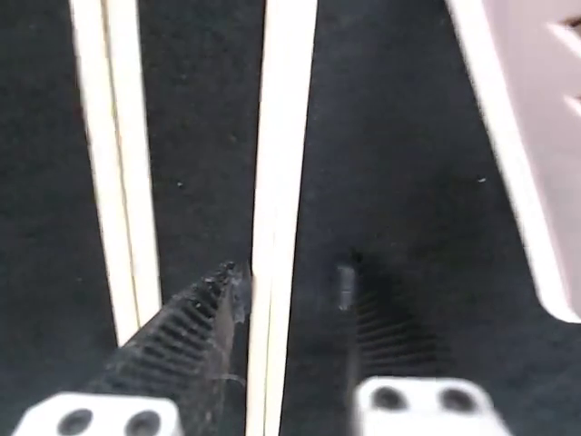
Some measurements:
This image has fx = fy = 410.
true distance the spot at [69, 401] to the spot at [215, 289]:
0.042m.
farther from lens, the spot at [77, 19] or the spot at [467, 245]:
The spot at [467, 245].
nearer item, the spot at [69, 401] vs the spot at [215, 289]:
The spot at [69, 401].
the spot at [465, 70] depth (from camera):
0.110m.
